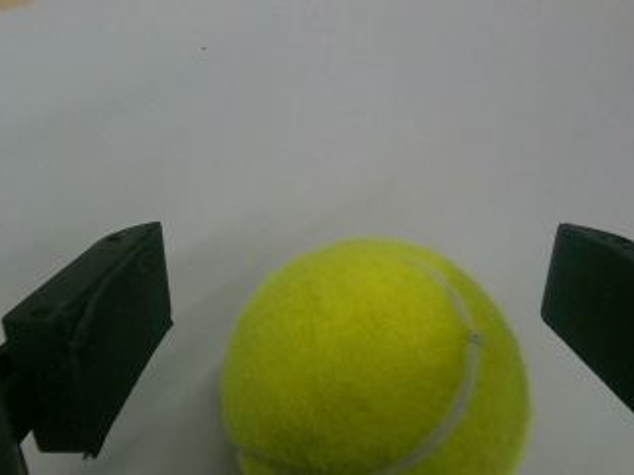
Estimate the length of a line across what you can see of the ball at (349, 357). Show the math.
Real size ≈ 5.7 cm
Opposite edges: (226, 357), (520, 357)
Apparent size = 520 - 226 = 294 px
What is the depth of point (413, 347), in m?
0.071
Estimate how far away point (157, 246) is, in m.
0.089
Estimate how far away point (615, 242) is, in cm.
8.4
